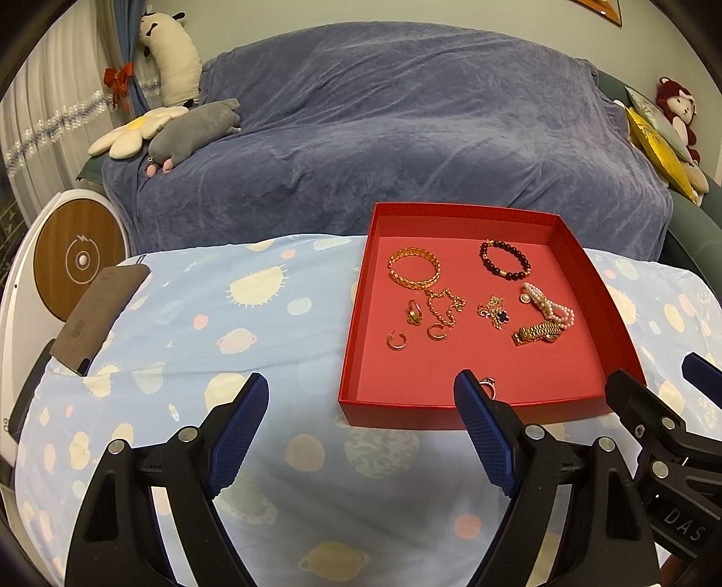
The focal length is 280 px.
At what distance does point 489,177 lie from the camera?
63.1cm

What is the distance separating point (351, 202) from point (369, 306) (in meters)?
0.532

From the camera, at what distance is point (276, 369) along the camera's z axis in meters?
0.228

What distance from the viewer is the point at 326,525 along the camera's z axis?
0.141 m

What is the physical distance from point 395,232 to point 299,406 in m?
0.231

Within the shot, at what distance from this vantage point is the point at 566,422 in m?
0.167

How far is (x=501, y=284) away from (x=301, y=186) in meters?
0.618

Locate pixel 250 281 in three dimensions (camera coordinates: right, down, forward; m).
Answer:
(-0.129, -0.025, 0.305)

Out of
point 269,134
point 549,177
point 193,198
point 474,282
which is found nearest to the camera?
point 474,282

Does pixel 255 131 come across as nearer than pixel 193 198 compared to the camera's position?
No

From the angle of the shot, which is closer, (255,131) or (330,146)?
(330,146)

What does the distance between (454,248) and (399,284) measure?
0.091 m

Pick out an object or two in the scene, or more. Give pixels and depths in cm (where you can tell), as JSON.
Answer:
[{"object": "dark bead bracelet", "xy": [504, 259]}, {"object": "red tray", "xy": [466, 361], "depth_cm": 22.1}, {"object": "brown phone-like slab", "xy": [101, 311]}, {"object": "blue-covered sofa", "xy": [383, 126], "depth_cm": 73.4}, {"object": "gold bangle", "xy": [414, 267]}, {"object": "gold watch", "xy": [537, 334], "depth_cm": 21.7}]

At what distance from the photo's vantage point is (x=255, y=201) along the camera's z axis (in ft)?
2.445

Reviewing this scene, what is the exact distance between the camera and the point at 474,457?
166 millimetres

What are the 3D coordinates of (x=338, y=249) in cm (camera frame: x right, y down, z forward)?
(-3.0, -6.6, 33.7)

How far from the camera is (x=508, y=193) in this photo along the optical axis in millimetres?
641

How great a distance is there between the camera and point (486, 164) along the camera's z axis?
0.619 m
